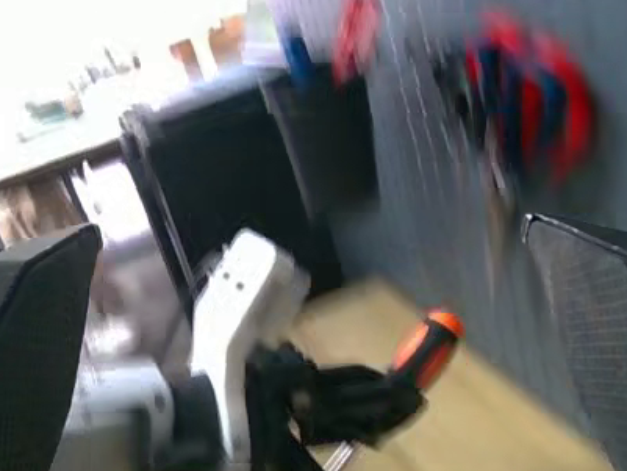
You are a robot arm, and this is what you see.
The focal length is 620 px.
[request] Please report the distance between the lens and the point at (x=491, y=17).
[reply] 333 mm.
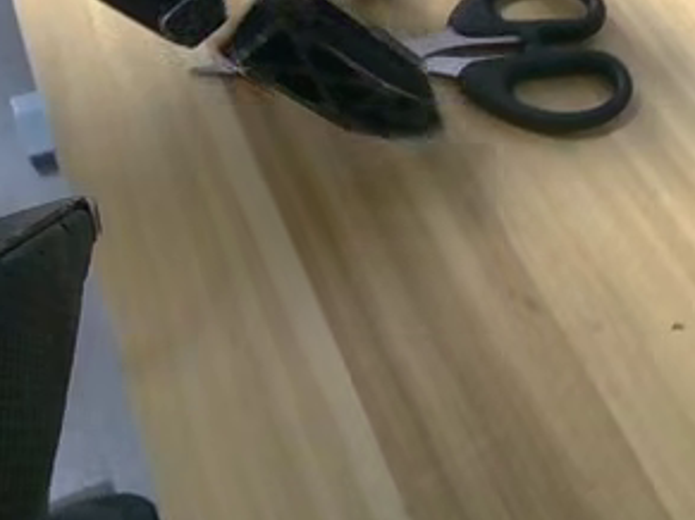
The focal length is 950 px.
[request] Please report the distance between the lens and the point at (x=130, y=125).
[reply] 286 mm.
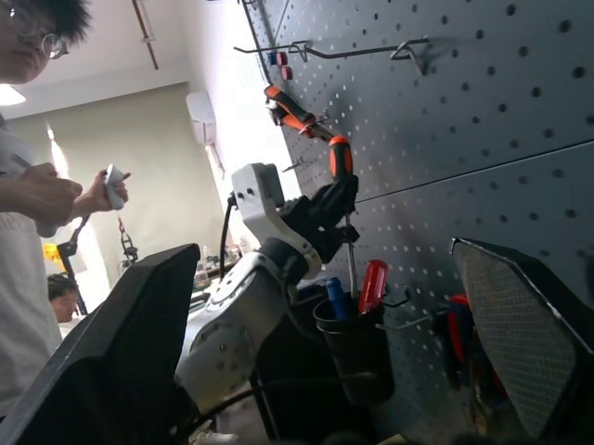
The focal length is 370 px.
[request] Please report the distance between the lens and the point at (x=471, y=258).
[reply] 96 mm.
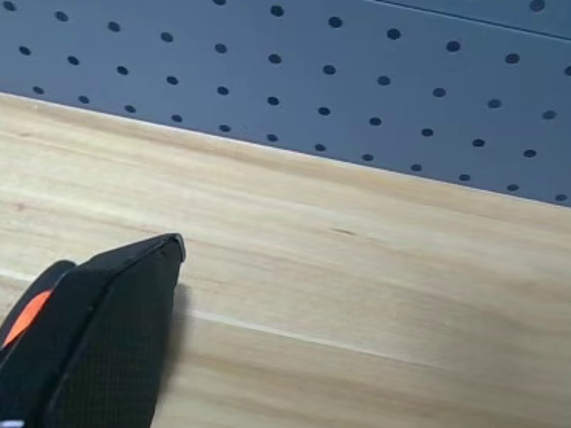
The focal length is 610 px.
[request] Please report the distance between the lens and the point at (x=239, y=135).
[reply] 295 mm.
